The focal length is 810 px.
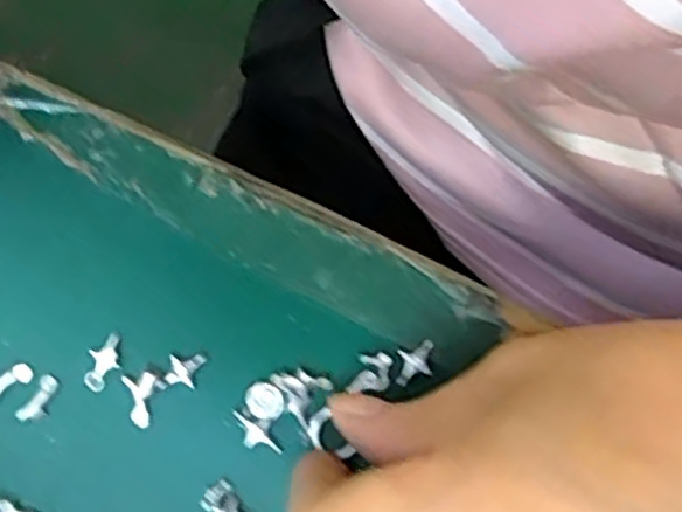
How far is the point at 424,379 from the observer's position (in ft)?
0.75

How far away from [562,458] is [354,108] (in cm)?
21.5

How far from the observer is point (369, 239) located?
0.24m

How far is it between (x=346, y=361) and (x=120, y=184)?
84mm

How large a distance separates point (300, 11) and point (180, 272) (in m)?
0.15

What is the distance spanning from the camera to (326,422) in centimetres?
22.3

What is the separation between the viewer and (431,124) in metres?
0.33

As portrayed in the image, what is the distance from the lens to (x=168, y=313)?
0.23m

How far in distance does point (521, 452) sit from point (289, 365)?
3.34 inches

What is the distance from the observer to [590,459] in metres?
0.15

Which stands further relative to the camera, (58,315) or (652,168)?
(652,168)

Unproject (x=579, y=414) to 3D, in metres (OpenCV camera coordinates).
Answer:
(0.042, 0.028, 0.160)

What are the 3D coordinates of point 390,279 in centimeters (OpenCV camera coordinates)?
(1.3, 0.6, 23.6)

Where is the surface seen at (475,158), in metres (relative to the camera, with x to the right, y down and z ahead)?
(0.049, -0.038, 0.319)

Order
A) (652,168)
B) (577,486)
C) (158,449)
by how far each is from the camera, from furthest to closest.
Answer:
(652,168) → (158,449) → (577,486)

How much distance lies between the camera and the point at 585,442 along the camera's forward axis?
0.513 feet

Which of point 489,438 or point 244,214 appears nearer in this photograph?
point 489,438

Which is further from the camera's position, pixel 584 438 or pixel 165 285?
pixel 165 285

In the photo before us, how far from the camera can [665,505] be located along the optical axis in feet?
0.50

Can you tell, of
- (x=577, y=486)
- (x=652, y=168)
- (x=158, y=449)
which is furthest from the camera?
(x=652, y=168)

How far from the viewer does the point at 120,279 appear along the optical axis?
23.0 centimetres

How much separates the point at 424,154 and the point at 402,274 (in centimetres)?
10.8

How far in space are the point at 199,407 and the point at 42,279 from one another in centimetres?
5.9
